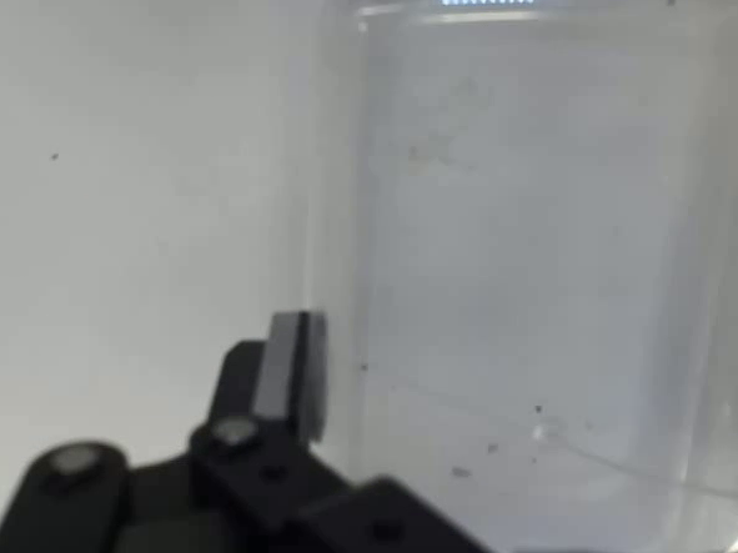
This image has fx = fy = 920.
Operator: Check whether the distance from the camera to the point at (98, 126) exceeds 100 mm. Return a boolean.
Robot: True
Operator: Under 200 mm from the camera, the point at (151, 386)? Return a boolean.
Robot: False
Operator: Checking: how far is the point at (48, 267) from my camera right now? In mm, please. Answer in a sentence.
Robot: Measured from the camera, the point at (48, 267) is 239 mm away.
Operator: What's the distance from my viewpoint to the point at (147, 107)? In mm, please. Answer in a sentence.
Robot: The estimated depth of the point at (147, 107) from the camera is 223 mm.
